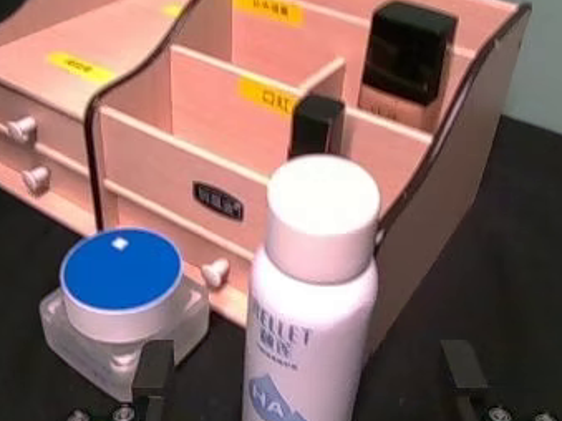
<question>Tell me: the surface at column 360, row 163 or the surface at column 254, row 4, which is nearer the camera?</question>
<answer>surface at column 360, row 163</answer>
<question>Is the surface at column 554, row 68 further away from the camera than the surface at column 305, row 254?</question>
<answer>Yes.</answer>
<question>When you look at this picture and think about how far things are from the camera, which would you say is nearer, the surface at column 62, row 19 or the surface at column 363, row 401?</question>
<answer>surface at column 363, row 401</answer>
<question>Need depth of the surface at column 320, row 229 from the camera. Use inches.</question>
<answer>7.5</answer>
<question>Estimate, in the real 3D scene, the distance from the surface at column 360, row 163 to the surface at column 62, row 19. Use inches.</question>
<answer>9.2</answer>
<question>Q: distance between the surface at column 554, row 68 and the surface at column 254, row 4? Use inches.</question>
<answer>10.2</answer>
